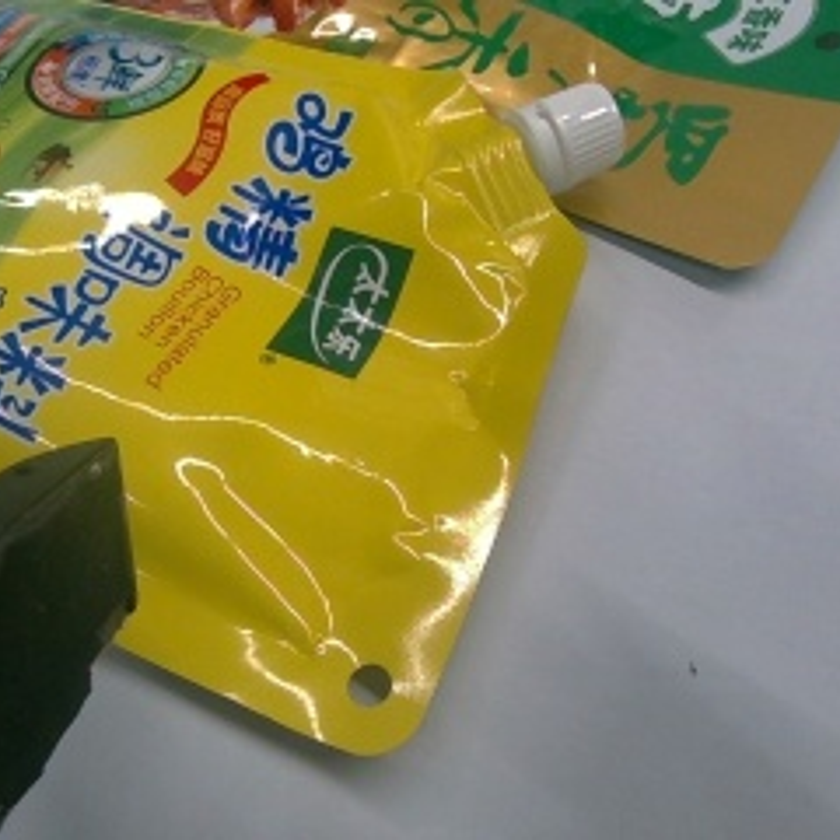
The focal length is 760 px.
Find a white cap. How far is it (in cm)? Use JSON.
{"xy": [572, 124], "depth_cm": 16.8}
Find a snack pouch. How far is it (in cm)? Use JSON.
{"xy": [96, 218], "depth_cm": 15.8}
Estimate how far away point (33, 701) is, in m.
0.069
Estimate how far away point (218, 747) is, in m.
0.128
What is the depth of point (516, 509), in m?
0.148
